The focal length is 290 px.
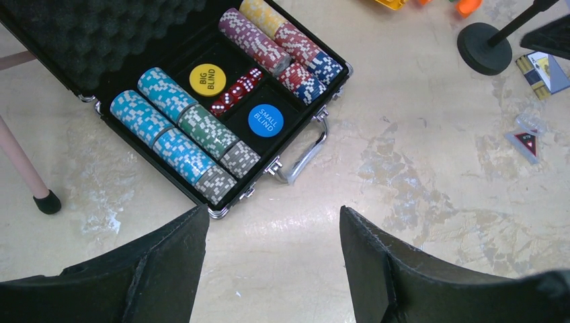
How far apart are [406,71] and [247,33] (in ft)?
0.931

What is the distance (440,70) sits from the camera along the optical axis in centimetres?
51.9

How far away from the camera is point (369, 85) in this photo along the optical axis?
477 millimetres

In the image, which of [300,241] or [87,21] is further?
[300,241]

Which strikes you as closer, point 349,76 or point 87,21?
point 87,21

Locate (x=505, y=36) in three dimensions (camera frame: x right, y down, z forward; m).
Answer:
(0.386, -0.227, 0.509)

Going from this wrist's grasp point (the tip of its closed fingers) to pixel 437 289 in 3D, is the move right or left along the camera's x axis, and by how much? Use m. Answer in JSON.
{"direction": "right", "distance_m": 0.036}

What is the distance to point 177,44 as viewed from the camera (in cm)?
38.5

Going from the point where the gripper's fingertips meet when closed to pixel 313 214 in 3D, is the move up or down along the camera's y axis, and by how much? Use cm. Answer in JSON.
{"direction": "down", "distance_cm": 4.5}

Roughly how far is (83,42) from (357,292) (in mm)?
350

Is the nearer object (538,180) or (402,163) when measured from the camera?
(402,163)

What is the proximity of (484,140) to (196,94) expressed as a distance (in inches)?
18.85

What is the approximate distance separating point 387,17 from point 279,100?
28.2 cm

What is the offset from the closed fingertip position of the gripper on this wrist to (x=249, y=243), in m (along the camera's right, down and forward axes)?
(-0.043, 0.077, 0.223)

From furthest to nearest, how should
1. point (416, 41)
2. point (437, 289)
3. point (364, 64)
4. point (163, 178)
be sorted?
point (416, 41)
point (364, 64)
point (163, 178)
point (437, 289)

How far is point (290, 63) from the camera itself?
0.421m

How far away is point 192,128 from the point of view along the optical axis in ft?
1.154

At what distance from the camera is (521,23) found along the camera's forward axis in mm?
479

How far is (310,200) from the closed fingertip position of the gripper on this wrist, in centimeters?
25.9

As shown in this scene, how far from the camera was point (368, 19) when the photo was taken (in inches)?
20.34

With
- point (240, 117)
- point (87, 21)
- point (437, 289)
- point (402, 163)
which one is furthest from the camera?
point (402, 163)

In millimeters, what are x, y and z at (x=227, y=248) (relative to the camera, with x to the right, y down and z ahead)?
(-78, 106, 363)

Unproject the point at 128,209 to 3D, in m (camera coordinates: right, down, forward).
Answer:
(-0.198, 0.056, 0.352)

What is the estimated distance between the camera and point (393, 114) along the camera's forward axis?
471 mm

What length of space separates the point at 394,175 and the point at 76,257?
42.8 centimetres

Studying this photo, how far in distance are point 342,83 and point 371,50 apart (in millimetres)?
125

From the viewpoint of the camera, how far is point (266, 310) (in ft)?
1.159
